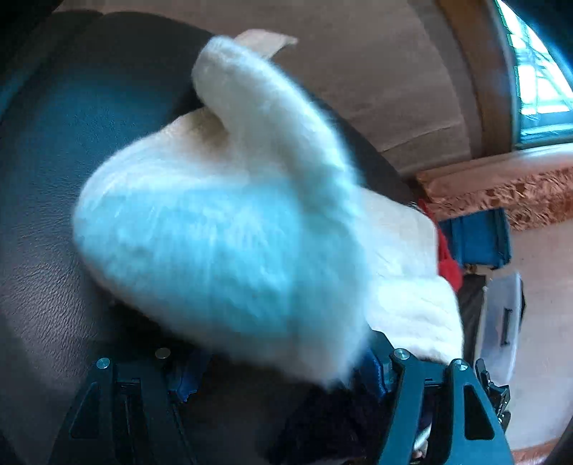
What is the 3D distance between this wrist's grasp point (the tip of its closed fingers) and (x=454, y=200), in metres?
0.734

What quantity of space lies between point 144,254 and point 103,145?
122 mm

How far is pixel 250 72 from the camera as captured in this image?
0.314 ft

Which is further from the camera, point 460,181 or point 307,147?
point 460,181

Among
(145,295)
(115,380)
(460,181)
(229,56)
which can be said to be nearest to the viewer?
(115,380)

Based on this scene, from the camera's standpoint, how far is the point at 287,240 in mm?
84

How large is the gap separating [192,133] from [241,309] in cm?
12.5

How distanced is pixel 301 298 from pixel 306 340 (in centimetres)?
1.6

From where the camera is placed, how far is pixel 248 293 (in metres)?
0.074

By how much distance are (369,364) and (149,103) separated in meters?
0.236

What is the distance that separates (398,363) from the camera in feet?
0.216

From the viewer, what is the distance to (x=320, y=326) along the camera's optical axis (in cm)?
7.3

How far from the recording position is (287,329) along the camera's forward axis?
75mm

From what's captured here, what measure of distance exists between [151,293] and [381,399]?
3.63 inches

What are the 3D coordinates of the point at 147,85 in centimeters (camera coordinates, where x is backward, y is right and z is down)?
(-13.5, -12.3, -14.5)

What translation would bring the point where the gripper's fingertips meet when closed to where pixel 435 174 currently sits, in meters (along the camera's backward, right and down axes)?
(-0.455, 0.515, -0.265)

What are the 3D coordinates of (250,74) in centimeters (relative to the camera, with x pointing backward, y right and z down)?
(-9.6, -1.8, -9.5)

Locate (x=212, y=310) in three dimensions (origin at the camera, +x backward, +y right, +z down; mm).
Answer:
(-73, -25, 24)

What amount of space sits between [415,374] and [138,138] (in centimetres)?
21.7

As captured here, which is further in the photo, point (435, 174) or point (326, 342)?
point (435, 174)

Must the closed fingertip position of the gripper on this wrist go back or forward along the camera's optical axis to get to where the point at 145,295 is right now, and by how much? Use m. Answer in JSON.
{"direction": "back", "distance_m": 0.060}

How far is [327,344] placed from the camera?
0.240ft

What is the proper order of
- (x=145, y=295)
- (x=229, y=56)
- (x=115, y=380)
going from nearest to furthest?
(x=115, y=380) < (x=145, y=295) < (x=229, y=56)

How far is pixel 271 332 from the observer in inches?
2.94

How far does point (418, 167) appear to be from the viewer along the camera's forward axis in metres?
0.649

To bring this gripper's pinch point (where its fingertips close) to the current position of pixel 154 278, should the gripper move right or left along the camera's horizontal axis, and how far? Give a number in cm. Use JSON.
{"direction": "left", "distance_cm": 4.7}

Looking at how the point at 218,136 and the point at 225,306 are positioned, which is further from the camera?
the point at 218,136
